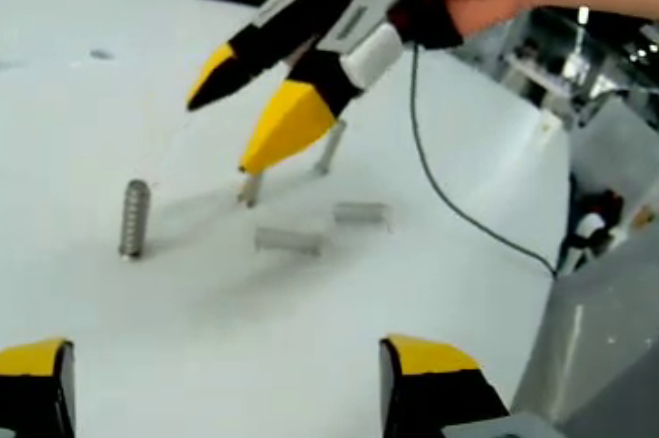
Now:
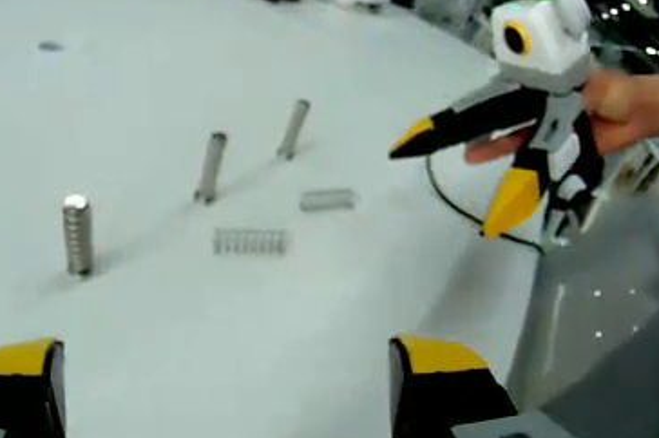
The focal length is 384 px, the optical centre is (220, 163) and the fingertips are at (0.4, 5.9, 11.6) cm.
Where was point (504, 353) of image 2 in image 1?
[515, 368]
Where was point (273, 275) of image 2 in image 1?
[308, 277]
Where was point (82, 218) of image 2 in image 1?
[143, 200]
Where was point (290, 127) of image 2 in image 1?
[328, 145]
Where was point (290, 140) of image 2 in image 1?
[327, 157]
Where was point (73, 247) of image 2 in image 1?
[128, 228]
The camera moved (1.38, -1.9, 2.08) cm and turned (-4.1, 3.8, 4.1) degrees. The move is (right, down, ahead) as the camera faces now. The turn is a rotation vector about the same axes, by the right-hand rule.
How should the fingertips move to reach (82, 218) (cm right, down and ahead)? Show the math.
Match in image 1: (143, 200)
Lens distortion: small
With the camera's turn undone = (143, 200) rotated by (4.1, -3.8, -4.1) degrees = (118, 179)
Disparity in y = 179 - 218 = -39 px
Pixels from centre = 179 - 163 = 16 px
Depth = (focal length * move down - pixels from centre * move ahead) / disparity = (384 * (-1.9) - 16 * 2.08) / (-39) = (-729.6 - 33.28) / (-39) = -762.88 / (-39) = 19.6 cm
Right of the camera ≈ -7.4 cm
Down from the camera ≈ 2.9 cm
Offset = (right, down, depth) - fingertips = (-7.4, 2.9, 19.6) - (0.4, 5.9, 11.6) = (-7.8, -3.0, 8.0) cm
Would closing now pinch that exact spot? no
